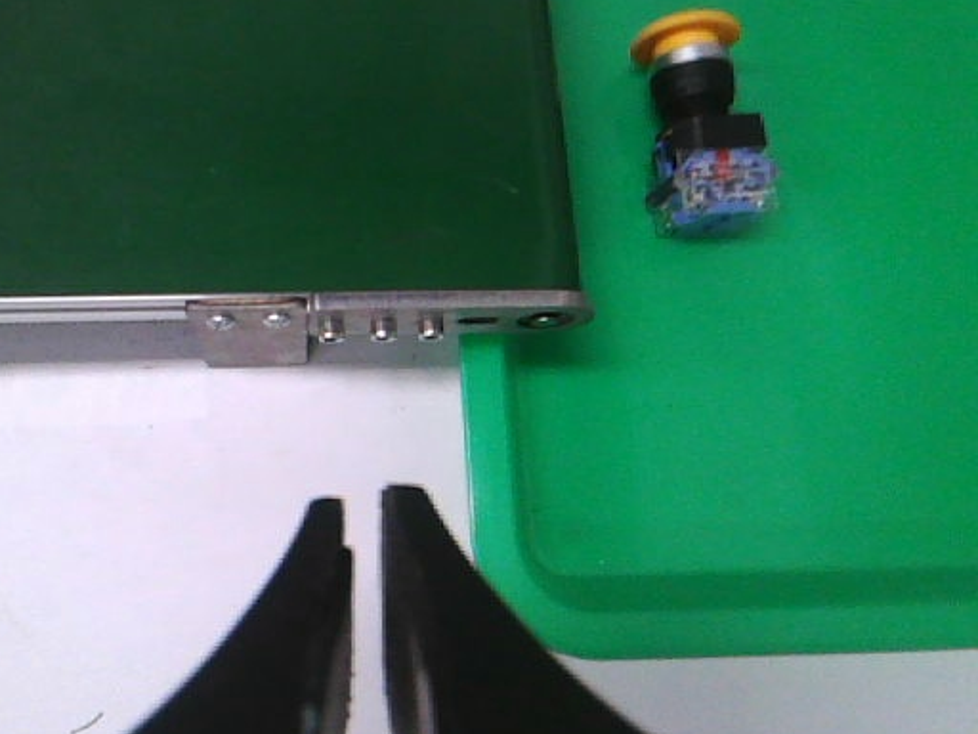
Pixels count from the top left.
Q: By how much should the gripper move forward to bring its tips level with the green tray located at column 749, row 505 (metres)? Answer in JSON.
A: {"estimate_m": 0.174}
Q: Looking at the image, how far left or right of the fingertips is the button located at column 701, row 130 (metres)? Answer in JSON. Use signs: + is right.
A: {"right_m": 0.112}
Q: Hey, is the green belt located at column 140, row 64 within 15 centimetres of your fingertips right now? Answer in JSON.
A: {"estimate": false}
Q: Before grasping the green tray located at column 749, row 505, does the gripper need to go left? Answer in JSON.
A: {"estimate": false}
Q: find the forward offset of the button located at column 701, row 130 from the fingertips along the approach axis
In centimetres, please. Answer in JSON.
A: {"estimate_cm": 22.6}
